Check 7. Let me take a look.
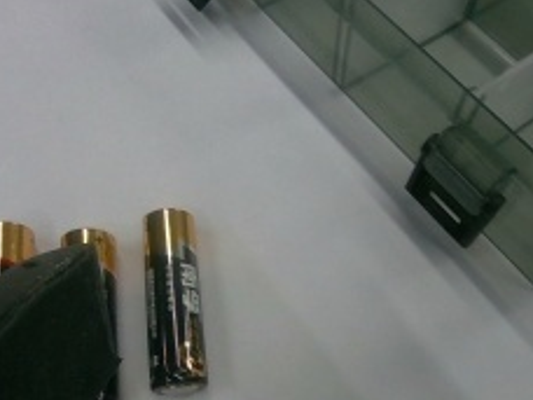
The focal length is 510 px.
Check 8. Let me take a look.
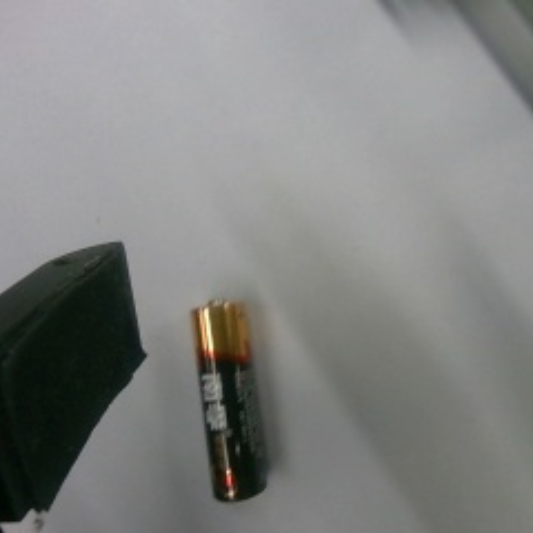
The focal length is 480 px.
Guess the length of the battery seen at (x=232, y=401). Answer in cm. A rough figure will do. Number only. 5
